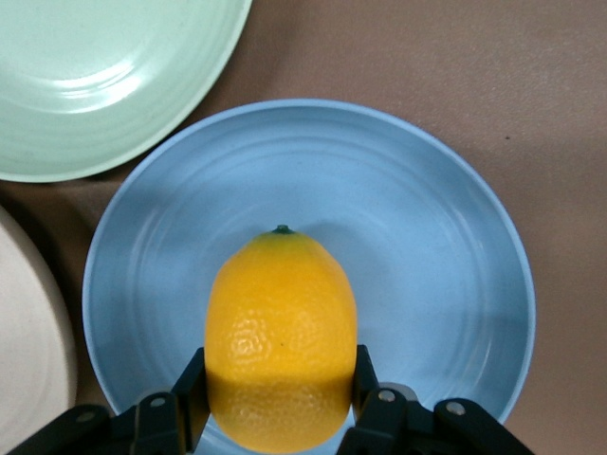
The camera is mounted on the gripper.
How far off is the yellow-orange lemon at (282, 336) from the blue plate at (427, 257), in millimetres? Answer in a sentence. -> The segment joining the blue plate at (427, 257) and the yellow-orange lemon at (282, 336) has a length of 77 mm.
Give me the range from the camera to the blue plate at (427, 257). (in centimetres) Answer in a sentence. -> The camera is separated from the blue plate at (427, 257) by 16.1 cm.
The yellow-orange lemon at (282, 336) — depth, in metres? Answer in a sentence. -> The camera is separated from the yellow-orange lemon at (282, 336) by 0.119 m.
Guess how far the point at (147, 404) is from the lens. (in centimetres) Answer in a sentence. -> The depth of the point at (147, 404) is 11.2 cm.
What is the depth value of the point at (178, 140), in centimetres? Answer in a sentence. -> Looking through the camera, the point at (178, 140) is about 14.0 cm away.
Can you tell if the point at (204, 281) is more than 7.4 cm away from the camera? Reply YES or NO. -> YES
